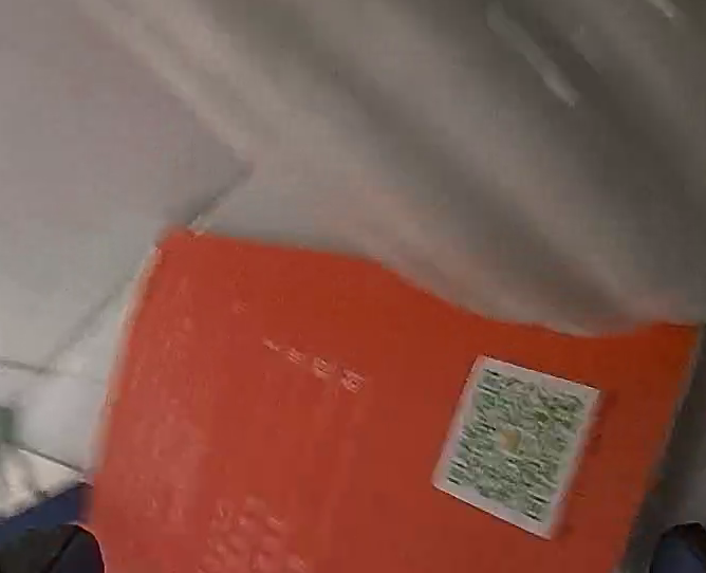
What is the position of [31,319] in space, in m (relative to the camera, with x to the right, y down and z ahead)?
(-0.208, 0.018, 0.386)

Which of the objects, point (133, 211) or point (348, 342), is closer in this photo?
point (348, 342)

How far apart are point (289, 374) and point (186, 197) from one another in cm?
14.6

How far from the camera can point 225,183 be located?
26.8cm

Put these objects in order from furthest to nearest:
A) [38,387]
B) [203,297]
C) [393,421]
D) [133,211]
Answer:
[38,387]
[133,211]
[203,297]
[393,421]

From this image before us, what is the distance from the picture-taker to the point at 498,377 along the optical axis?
0.423 ft

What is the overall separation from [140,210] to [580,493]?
255 millimetres

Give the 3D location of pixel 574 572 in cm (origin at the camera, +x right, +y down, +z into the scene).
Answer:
(4.0, 5.1, 10.5)

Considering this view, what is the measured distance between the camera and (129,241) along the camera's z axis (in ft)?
1.064

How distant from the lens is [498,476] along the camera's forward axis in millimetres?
122

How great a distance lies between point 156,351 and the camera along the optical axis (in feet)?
0.800

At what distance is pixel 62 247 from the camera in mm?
323

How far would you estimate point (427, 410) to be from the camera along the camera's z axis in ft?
0.460

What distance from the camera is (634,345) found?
0.109m

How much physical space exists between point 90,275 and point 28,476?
13.2 centimetres

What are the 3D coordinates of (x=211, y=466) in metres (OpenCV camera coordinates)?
(-0.044, 0.056, 0.196)

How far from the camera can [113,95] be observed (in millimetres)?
237

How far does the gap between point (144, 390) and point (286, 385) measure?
92 mm

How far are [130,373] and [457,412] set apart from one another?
6.62 inches

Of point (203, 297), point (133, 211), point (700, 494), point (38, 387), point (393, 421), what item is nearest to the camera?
point (700, 494)

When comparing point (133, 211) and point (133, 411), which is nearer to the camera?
point (133, 411)

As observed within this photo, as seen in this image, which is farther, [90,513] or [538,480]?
[90,513]
